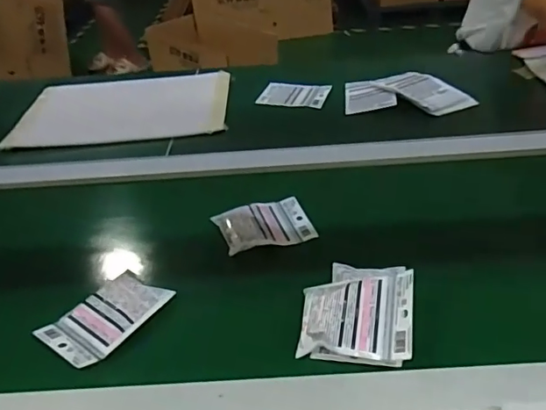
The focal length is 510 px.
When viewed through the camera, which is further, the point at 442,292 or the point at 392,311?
the point at 442,292

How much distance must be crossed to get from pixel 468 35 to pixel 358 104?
492 mm

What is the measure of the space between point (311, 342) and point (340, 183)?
14.67 inches

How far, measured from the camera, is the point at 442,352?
807 mm

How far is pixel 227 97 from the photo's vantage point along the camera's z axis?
104.7cm

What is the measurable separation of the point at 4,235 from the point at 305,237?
0.480 m

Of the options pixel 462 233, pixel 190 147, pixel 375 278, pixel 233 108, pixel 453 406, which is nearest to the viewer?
pixel 453 406

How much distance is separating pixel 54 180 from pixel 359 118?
53.7 cm

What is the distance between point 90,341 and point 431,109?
680mm

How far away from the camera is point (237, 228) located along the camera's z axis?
27.91 inches

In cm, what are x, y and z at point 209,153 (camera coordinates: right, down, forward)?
(-10.9, -9.1, 90.9)

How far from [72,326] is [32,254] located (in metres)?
0.300

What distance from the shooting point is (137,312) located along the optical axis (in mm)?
612

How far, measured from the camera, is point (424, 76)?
1.014 meters

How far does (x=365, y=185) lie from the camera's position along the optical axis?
874mm

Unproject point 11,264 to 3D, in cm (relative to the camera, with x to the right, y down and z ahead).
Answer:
(-41.7, 9.5, 85.0)

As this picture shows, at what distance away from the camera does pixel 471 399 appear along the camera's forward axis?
50.0 cm

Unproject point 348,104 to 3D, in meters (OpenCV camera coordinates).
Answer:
(0.148, -0.197, 0.998)

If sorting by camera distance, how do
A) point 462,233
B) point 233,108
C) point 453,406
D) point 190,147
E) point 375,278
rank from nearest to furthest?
1. point 453,406
2. point 375,278
3. point 462,233
4. point 190,147
5. point 233,108

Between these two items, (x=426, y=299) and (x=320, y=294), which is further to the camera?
(x=426, y=299)

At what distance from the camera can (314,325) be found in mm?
556

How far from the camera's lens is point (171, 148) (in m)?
0.917
